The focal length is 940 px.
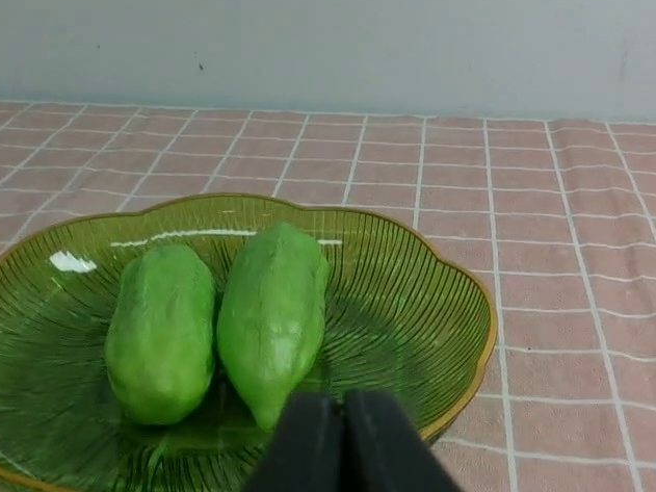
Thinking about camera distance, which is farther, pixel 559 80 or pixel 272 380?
pixel 559 80

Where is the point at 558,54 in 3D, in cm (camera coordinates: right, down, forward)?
(18.0, -15.0, 73.7)

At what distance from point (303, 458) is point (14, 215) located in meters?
0.545

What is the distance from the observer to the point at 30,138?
0.731 meters

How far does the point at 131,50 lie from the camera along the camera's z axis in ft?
2.571

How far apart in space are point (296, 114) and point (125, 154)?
0.499 ft

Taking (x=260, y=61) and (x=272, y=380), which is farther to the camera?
(x=260, y=61)

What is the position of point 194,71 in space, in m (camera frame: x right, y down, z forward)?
(-0.112, -0.147, 0.784)

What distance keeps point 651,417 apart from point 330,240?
0.182 metres

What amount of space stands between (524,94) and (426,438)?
47.8cm

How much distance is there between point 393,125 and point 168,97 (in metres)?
0.196

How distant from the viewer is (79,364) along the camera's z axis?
0.446 metres

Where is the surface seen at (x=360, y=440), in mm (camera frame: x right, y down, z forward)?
(3, 21, 101)

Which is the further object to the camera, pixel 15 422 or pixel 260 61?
pixel 260 61

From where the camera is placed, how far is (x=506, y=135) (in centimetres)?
72.5

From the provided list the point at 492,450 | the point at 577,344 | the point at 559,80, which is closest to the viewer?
the point at 492,450

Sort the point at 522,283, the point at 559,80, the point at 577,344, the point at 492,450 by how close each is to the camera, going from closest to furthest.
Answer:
1. the point at 492,450
2. the point at 577,344
3. the point at 522,283
4. the point at 559,80

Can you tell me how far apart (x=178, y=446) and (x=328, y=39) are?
1.461 feet

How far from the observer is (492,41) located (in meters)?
0.738

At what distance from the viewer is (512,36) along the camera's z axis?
0.734 metres

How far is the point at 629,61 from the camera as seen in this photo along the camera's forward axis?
2.403 ft

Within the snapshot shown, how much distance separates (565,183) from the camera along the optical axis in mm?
644

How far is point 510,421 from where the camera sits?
0.412 metres
